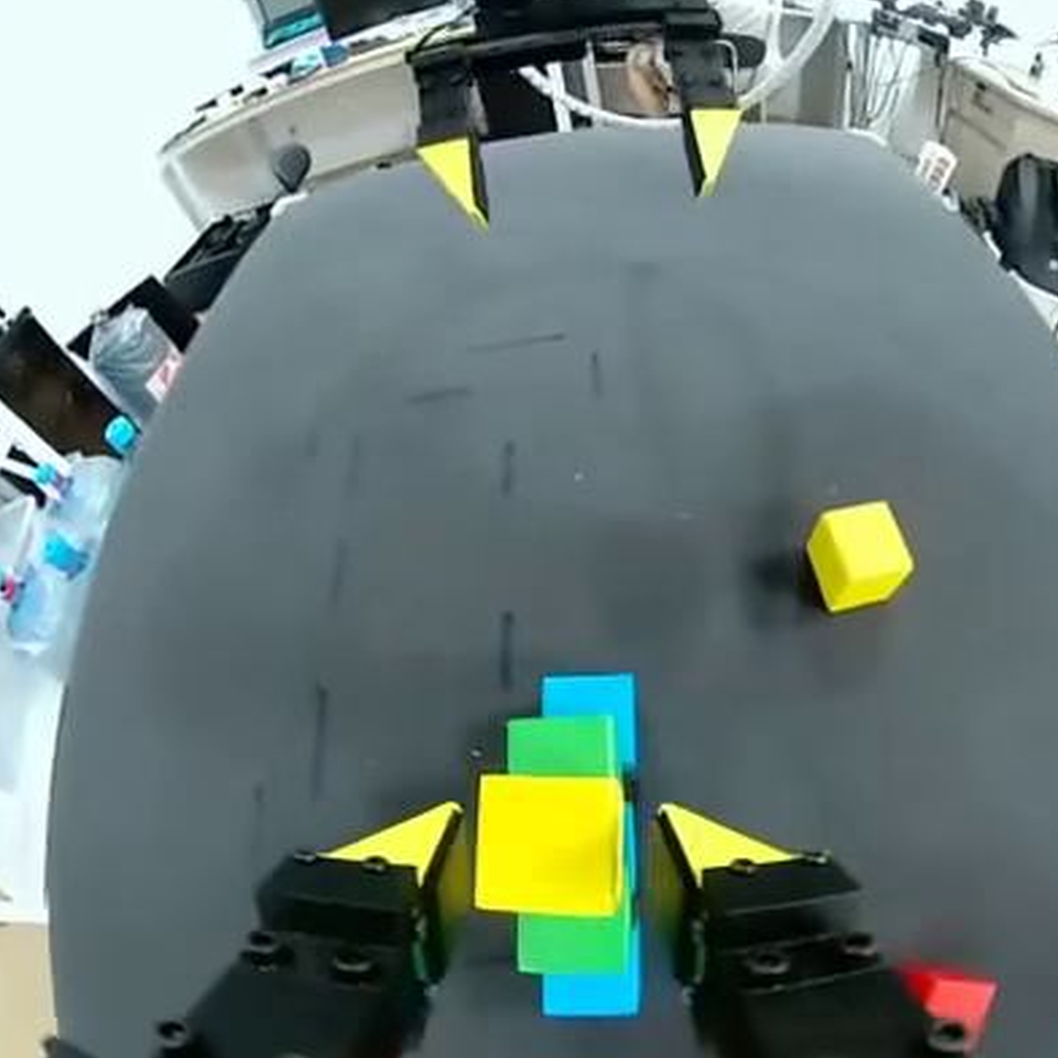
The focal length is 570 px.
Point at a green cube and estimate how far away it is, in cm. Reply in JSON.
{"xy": [546, 746], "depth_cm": 15.1}
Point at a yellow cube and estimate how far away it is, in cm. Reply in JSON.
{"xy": [546, 829], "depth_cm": 11.5}
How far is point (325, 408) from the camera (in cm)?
30.8
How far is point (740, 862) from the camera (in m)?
0.085
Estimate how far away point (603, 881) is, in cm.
11.0
